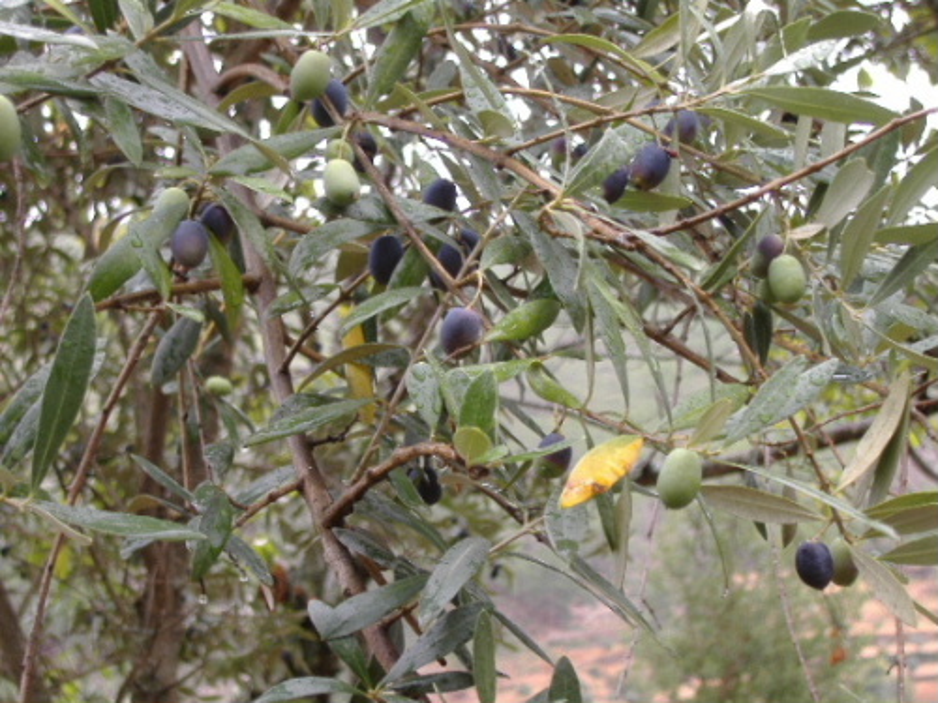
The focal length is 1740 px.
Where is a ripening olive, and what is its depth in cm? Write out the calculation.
Location: (680, 478)
Edges: (670, 508), (689, 450)
Size in pixels = sqrt((689 - 670)^2 + (508 - 450)^2) = 61 px
Actual size ≈ 1.9 cm
Distance from the camera = focal length * actual size / size in pixels = 1740 * 1.9 / 61 = 54.2 cm
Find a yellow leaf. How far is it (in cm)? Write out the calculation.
Location: (601, 469)
Edges: (561, 503), (640, 437)
Size in pixels = sqrt((640 - 561)^2 + (503 - 437)^2) = 103 px
Actual size ≈ 3.2 cm
Distance from the camera = focal length * actual size / size in pixels = 1740 * 3.2 / 103 = 54.1 cm
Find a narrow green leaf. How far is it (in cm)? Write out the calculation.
Location: (64, 387)
Edges: (36, 488), (90, 299)
Size in pixels = sqrt((90 - 36)^2 + (488 - 299)^2) = 197 px
Actual size ≈ 6.5 cm
Distance from the camera = focal length * actual size / size in pixels = 1740 * 6.5 / 197 = 57.4 cm
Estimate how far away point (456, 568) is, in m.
0.645
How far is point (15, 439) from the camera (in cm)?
68.0
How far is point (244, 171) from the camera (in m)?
0.683
